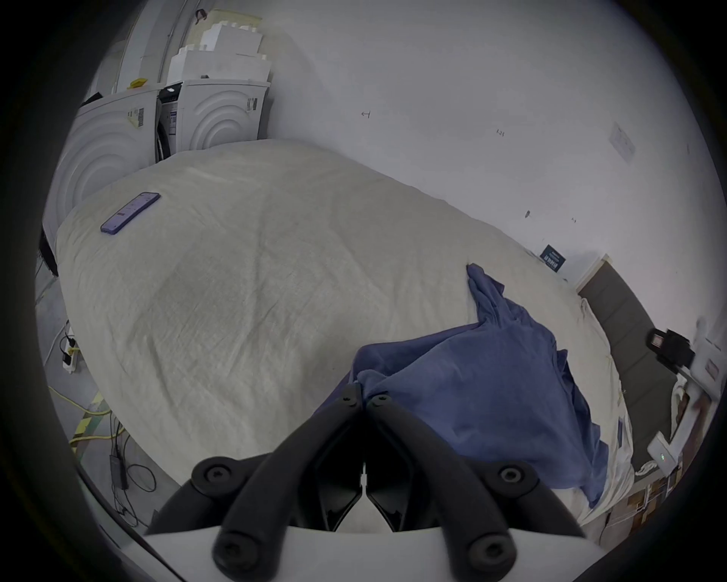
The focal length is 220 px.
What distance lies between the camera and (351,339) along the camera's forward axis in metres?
0.266

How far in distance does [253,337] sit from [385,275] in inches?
9.22

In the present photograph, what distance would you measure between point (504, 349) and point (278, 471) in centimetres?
40.1

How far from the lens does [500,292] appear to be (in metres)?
0.439

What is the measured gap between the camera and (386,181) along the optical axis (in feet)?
2.750

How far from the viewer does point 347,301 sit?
1.002ft

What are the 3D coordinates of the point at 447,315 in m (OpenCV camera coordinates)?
(0.145, 0.041, 0.353)

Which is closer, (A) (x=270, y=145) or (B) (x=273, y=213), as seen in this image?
(B) (x=273, y=213)

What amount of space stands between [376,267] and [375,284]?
4.4 cm

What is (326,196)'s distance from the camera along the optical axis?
20.18 inches

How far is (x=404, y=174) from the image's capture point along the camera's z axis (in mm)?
993

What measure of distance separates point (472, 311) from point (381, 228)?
0.891 feet

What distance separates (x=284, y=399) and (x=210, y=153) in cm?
85.5

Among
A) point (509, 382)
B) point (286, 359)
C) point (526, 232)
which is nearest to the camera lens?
point (286, 359)

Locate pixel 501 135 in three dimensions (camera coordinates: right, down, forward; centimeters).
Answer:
(65.4, -74.4, 69.7)

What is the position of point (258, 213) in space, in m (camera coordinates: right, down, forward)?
(-0.213, -0.159, 0.381)

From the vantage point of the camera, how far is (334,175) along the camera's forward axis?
2.181 feet

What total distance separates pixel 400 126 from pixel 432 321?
3.316 feet

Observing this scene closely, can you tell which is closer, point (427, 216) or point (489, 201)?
point (427, 216)

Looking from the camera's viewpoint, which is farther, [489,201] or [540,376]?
[489,201]

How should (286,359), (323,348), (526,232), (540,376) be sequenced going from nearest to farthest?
1. (286,359)
2. (323,348)
3. (540,376)
4. (526,232)

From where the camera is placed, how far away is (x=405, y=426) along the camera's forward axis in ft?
0.229

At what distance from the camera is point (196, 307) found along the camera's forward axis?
217 mm
